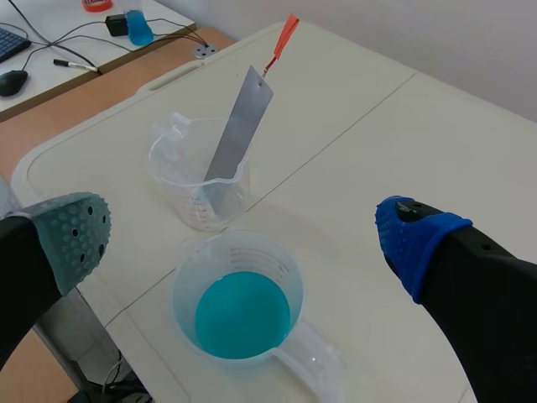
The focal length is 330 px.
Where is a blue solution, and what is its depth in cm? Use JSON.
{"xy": [140, 34], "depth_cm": 97.5}
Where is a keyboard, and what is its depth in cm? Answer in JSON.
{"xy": [19, 45], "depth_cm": 95.9}
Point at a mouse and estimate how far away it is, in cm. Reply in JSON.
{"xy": [13, 84], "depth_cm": 84.2}
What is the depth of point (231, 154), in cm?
32.0
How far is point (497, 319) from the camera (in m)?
0.068
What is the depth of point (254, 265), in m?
0.277
